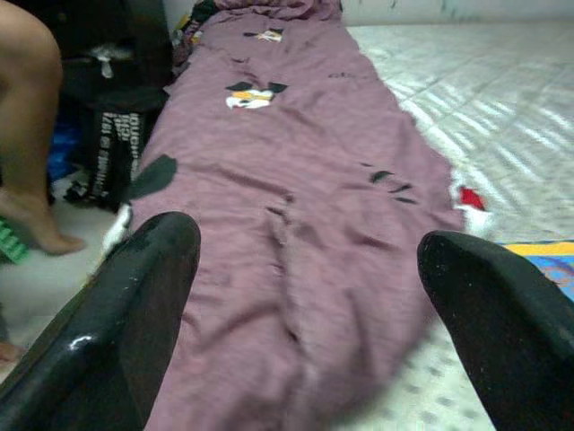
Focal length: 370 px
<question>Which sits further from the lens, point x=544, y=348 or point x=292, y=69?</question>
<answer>point x=292, y=69</answer>
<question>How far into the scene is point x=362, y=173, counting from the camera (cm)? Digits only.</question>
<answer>43.2</answer>
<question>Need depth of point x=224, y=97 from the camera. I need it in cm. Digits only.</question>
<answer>68.5</answer>
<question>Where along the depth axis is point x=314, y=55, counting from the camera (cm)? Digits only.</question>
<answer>85.8</answer>
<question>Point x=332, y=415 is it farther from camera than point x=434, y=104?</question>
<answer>No</answer>
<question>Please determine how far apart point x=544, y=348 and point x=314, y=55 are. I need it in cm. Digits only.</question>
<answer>89.6</answer>
